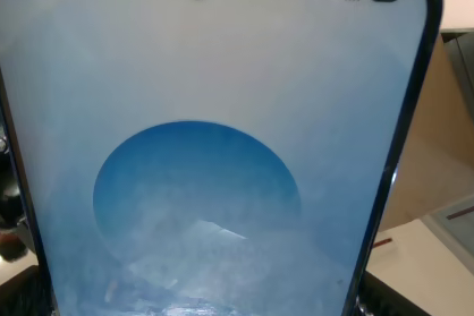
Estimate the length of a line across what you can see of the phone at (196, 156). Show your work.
Actual span ≈ 7.9 cm
Opposite edges: (13, 156), (398, 156)
Span in pixels = 398 - 13 = 385 px
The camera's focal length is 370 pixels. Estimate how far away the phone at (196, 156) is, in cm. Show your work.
Depth = focal length * actual span / span in pixels = 370 * 7.9 / 385 = 7.6 cm
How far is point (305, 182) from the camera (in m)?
0.08
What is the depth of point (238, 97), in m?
0.07
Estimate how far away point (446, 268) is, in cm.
244.9
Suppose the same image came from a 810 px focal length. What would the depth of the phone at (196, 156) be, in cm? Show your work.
Depth = focal length * actual span / span in pixels = 810 * 7.9 / 385 = 16.6 cm
